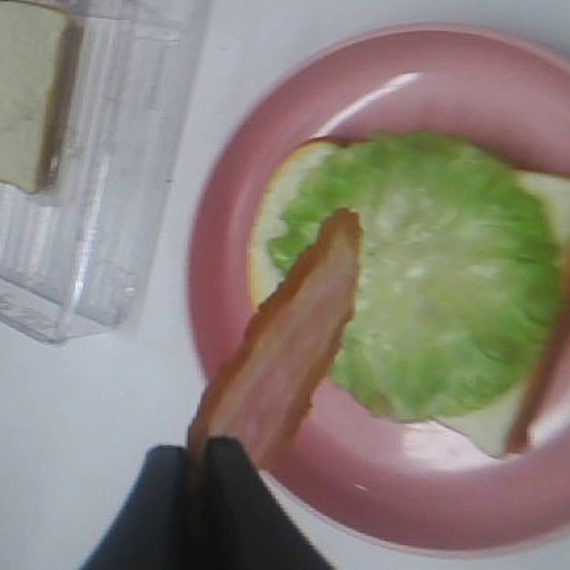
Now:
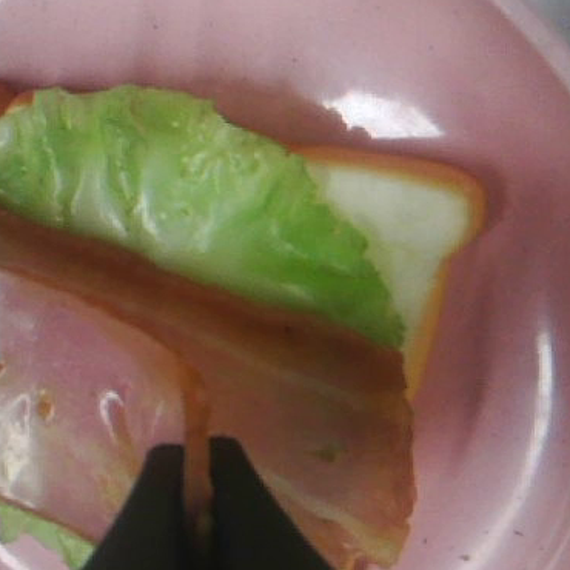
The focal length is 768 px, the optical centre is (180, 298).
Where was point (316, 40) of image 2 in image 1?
[521, 118]
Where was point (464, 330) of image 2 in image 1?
out of view
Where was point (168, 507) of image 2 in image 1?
on the gripper
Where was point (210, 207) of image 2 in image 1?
[458, 187]
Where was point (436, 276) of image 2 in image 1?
out of view
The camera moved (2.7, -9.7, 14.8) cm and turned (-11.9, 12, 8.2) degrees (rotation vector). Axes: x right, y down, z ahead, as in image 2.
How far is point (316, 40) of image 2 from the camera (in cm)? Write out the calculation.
Same point in image 1: (521, 118)
Lens distortion: small
Without the rotation = (521, 118) rotated by (11.9, -12, -8.2) degrees = (321, -81)
Shift in y = -81 - 40 = -121 px
Pixels from centre = -81 - 298 = -379 px
Depth = (focal length * move down - pixels from centre * move ahead) / shift = (768 * (-9.7) - (-379) * 14.8) / (-121) = (-7449.6 - (-5609.2)) / (-121) = -1840.4 / (-121) = 15.2 cm
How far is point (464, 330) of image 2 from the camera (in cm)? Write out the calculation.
Same point in image 1: out of view, so can't triangulate
Depth: about 15.4 cm
